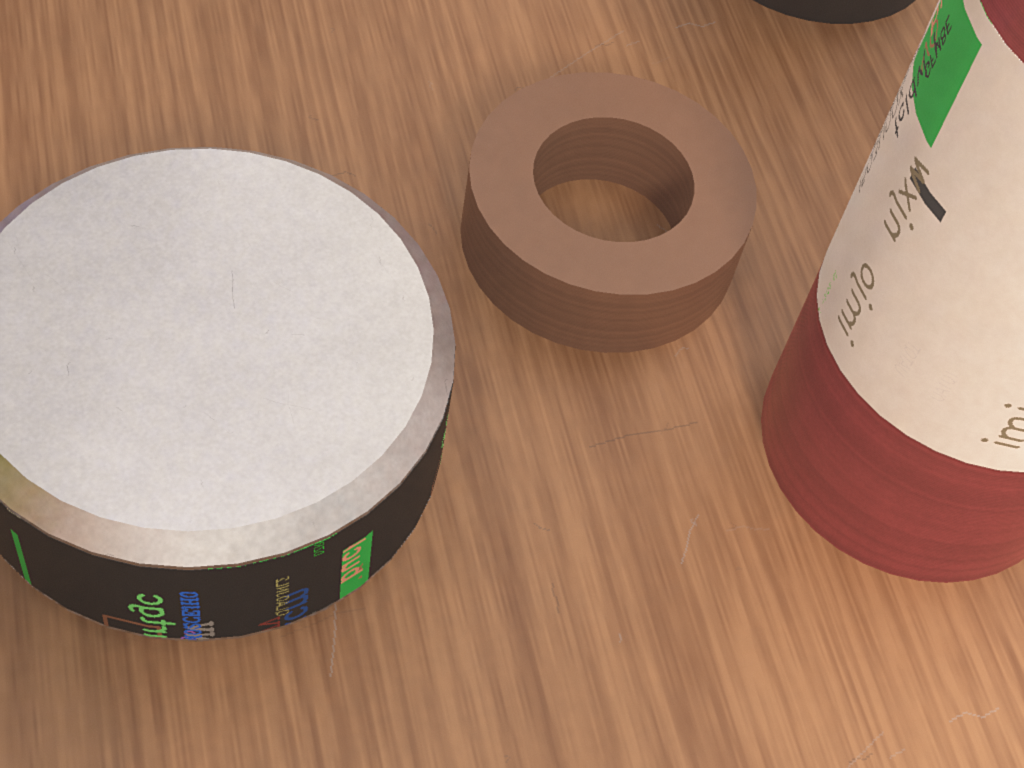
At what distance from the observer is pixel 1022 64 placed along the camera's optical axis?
0.208 meters

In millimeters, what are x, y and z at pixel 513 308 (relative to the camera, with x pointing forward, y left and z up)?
(316, 0, 15)

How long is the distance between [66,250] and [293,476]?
58 mm

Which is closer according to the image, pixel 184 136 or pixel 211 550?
pixel 211 550

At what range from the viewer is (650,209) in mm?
339

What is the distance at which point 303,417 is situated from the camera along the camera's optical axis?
0.260 metres

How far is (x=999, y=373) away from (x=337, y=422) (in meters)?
0.103

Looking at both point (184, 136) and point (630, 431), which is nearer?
point (630, 431)

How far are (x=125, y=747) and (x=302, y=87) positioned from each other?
0.149 meters

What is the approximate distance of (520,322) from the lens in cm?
31.8

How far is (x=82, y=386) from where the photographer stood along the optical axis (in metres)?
0.258

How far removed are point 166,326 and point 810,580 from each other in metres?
0.123

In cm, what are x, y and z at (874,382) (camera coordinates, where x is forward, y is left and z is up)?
(26.4, -5.9, 0.0)

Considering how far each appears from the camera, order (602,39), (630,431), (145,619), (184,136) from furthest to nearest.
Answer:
(602,39)
(184,136)
(630,431)
(145,619)

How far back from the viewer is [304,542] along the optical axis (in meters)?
0.252

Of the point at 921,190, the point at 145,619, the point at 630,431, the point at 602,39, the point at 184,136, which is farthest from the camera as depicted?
the point at 602,39

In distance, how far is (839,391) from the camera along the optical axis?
0.274 meters

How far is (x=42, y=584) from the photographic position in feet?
0.876

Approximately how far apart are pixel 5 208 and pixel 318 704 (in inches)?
4.77

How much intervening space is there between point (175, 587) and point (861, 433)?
4.56 inches

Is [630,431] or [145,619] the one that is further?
[630,431]

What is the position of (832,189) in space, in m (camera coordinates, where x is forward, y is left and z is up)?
(0.348, -0.069, 0.042)

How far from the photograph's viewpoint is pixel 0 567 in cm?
27.7
